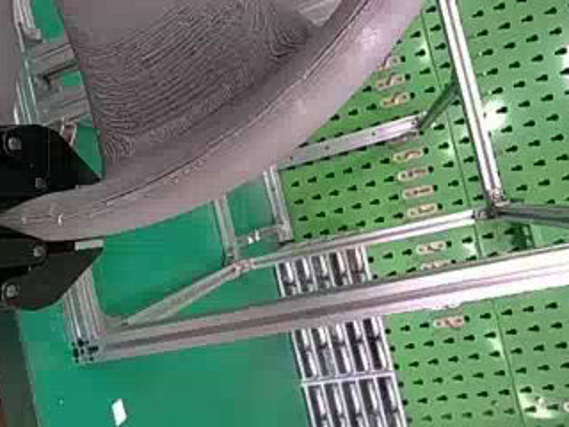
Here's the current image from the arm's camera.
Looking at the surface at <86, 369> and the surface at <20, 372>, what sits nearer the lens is the surface at <20, 372>.
